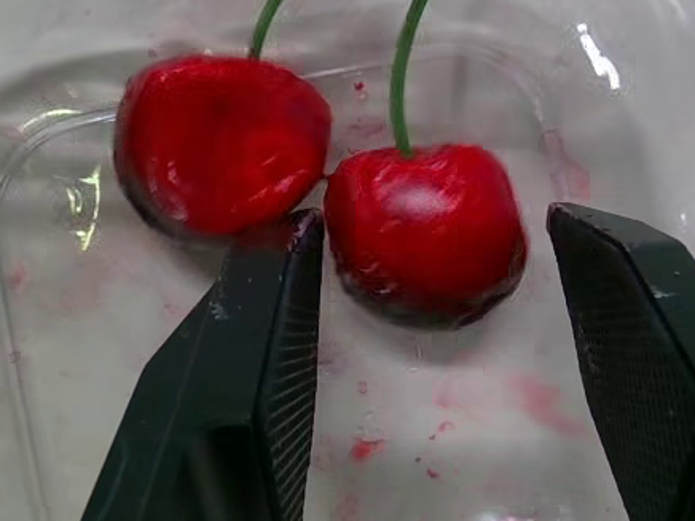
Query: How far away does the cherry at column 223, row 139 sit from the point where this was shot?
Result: About 9.8 cm.
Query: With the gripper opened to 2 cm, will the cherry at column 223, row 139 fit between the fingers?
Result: No.
